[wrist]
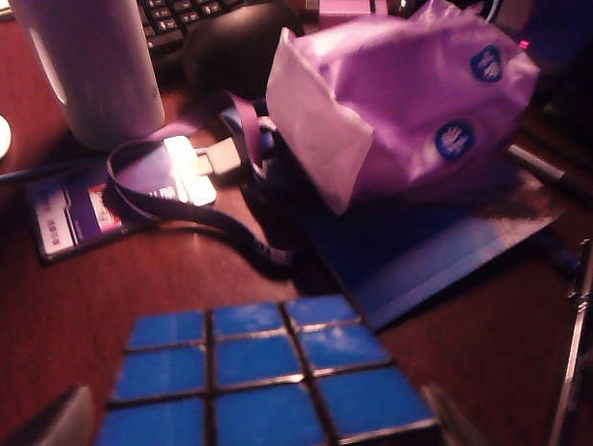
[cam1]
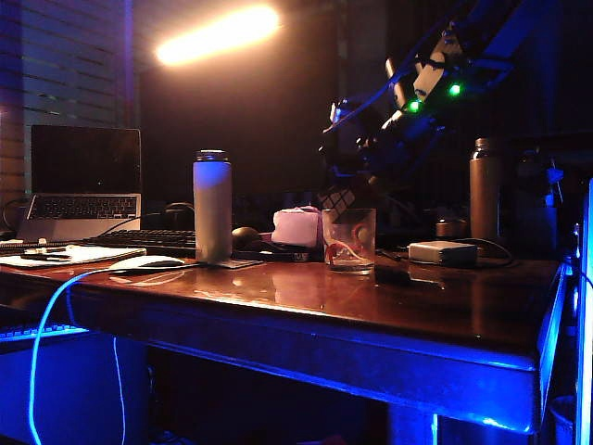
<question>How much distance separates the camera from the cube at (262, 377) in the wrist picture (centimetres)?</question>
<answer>About 8.8 cm</answer>
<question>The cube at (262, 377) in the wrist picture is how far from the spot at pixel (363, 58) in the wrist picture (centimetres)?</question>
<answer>About 18.4 cm</answer>
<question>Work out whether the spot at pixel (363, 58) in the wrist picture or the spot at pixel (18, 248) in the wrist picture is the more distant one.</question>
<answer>The spot at pixel (18, 248) in the wrist picture</answer>
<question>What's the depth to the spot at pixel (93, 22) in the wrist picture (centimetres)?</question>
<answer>About 23.7 cm</answer>
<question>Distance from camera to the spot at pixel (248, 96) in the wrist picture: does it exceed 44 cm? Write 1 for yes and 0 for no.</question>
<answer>0</answer>
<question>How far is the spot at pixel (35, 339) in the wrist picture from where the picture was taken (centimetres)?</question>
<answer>About 22.8 cm</answer>
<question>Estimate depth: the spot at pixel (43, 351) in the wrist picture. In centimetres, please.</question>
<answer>About 22.4 cm</answer>
